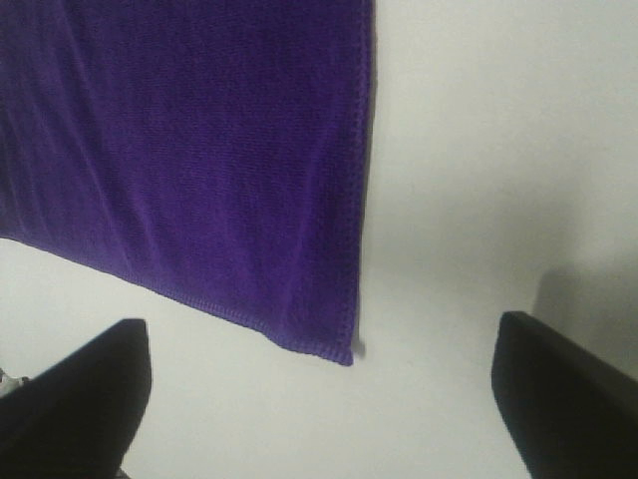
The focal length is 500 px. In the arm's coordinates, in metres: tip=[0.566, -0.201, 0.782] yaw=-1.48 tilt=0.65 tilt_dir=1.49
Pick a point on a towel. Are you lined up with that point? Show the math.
Towel: pixel (182, 139)
Spot straight below the gripper: (413, 287)
Offset right in the picture ≈ -0.109 m
Offset up in the picture ≈ 0.040 m
Picture right, in the arm's axes = (cos(yaw), sin(yaw)) = (cos(-1.48), sin(-1.48)) = (0.091, -0.996)
Picture up, in the arm's axes = (-sin(yaw), cos(yaw)) = (0.996, 0.091)
Move = offset right × picture right + offset up × picture up = -0.109 × (0.091, -0.996) + 0.040 × (0.996, 0.091) = (0.030, 0.112) m
New position = tip + move = (0.566, -0.201) + (0.030, 0.112) = (0.596, -0.089) m
Distance to move = √(0.030² + 0.112²) = 0.116 m
Lined up (within 0.02 m)? 0.116 ≥ 0.02, so no
